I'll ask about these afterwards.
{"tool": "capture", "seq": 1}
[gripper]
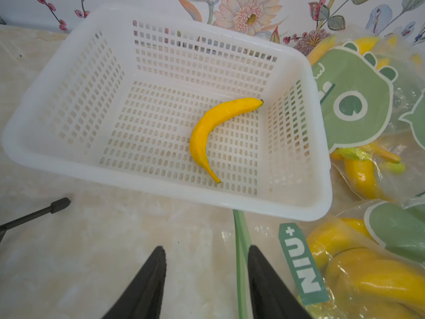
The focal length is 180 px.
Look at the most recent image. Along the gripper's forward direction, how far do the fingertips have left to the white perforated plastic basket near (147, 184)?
8.3 centimeters.
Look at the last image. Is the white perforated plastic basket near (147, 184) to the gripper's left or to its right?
Left.
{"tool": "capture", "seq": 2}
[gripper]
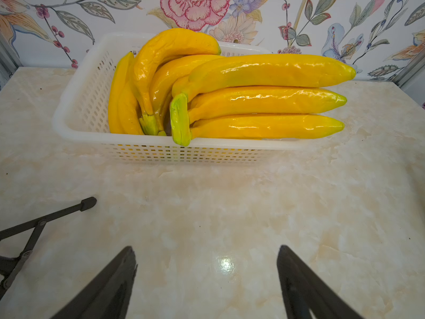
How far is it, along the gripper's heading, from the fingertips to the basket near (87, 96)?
21.0 centimeters.
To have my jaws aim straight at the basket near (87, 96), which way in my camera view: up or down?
Up.
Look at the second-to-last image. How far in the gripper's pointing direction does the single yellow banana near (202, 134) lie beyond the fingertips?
20.9 centimeters.
